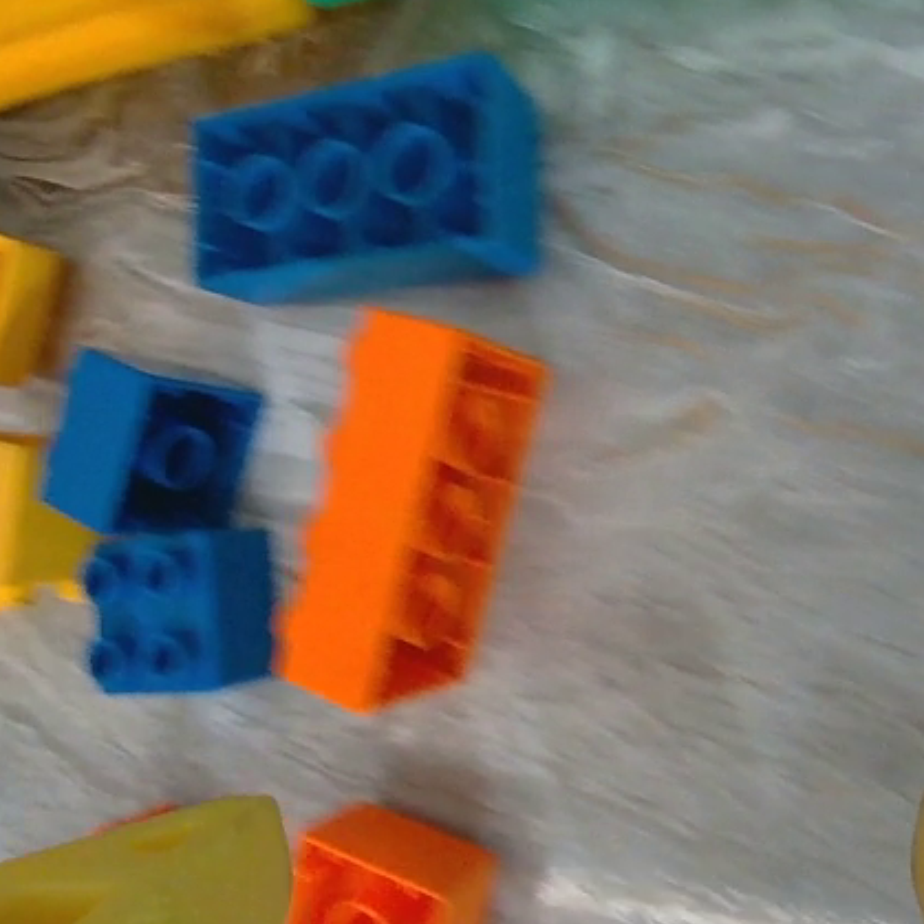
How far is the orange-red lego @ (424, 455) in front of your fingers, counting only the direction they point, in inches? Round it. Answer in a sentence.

Along the gripper's pointing direction, the orange-red lego @ (424, 455) lies ahead of the fingertips by 2in.

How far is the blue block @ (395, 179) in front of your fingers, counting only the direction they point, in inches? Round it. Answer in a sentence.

Along the gripper's pointing direction, the blue block @ (395, 179) lies ahead of the fingertips by 3in.

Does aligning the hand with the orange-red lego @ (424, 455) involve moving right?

No.

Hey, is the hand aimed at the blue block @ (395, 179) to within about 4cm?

No.

